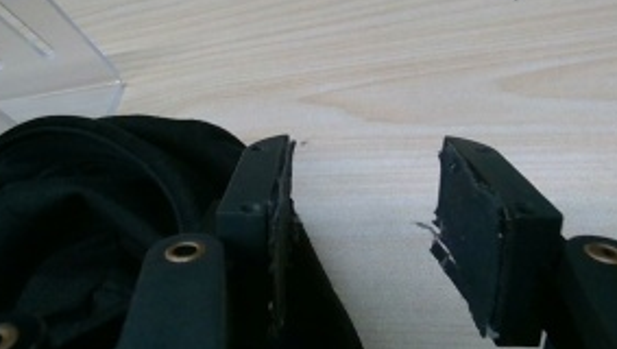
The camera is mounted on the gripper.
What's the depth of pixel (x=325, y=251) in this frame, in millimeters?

181 mm.

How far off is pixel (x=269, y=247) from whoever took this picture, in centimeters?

7.6 cm.

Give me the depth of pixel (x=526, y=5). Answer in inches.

8.3 in.

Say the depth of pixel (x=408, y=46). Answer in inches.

8.7 in.

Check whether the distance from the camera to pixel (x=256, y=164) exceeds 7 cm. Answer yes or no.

Yes.

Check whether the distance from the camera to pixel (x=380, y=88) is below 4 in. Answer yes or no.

No.

